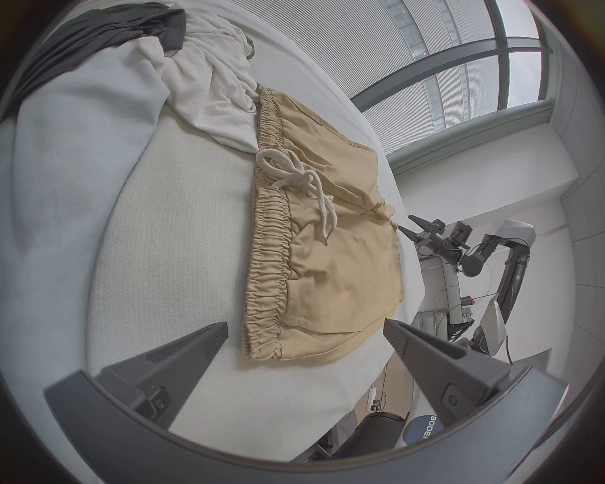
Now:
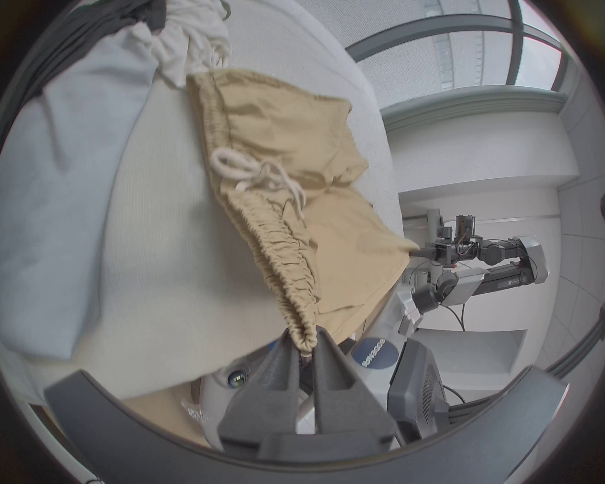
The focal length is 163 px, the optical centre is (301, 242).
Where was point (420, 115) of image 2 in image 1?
[424, 156]
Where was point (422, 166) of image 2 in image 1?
[431, 206]
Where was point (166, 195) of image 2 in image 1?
[181, 301]
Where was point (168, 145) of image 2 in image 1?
[180, 216]
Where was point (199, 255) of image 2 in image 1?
[237, 382]
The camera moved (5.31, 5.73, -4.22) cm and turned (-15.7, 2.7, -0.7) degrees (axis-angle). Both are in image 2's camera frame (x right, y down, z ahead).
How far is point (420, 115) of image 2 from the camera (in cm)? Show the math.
Same point in image 1: (424, 156)
Lens distortion: too large to triangulate
Estimated depth: about 120.0 cm
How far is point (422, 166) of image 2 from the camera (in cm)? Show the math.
Same point in image 1: (431, 206)
Lens distortion: too large to triangulate
Estimated depth: about 149.0 cm
